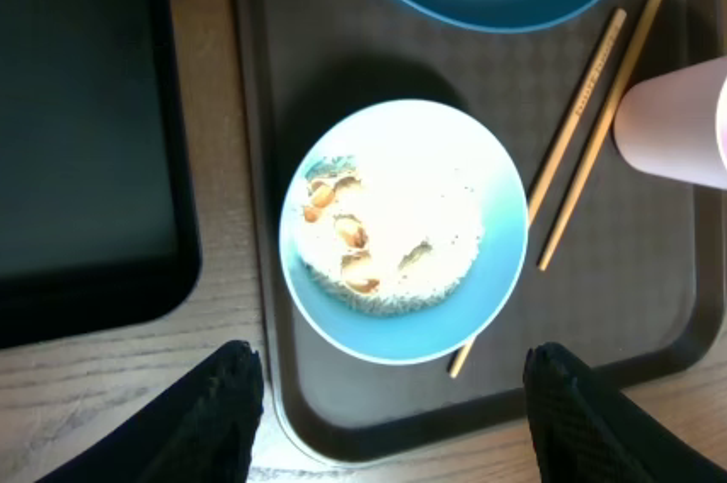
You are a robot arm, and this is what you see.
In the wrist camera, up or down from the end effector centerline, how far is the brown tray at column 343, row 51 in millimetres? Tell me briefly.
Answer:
Nudge it 6mm up.
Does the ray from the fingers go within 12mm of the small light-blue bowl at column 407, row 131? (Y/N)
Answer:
N.
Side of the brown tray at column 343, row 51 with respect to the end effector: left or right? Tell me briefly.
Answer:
Left!
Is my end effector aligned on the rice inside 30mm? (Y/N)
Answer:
N.
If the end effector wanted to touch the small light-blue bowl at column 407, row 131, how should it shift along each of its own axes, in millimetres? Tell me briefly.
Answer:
The gripper should go 8mm right, 25mm down and 178mm forward.
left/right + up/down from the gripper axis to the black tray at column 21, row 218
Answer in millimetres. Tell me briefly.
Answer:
Go 159mm left and 47mm down.
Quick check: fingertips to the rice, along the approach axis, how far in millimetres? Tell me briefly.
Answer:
171mm from the fingertips.
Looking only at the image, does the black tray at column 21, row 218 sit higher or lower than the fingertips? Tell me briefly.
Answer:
The black tray at column 21, row 218 is higher in the image.
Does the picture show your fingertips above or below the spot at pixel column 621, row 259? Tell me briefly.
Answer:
The fingertips appear below the spot at pixel column 621, row 259 in the picture.
